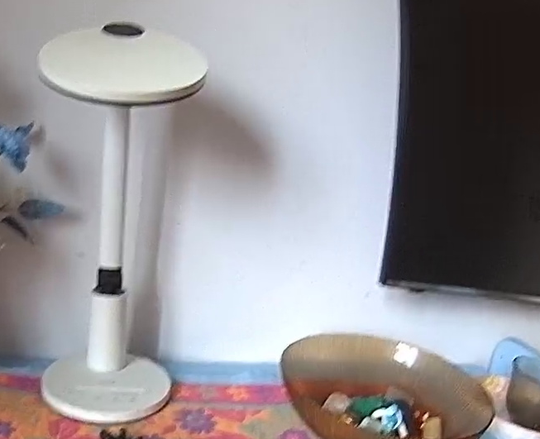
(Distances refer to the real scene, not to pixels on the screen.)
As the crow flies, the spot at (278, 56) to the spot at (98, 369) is 19 in.
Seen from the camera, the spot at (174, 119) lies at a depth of 26 in.
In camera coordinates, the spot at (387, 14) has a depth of 28 in.
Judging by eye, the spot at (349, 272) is 30 in from the camera.
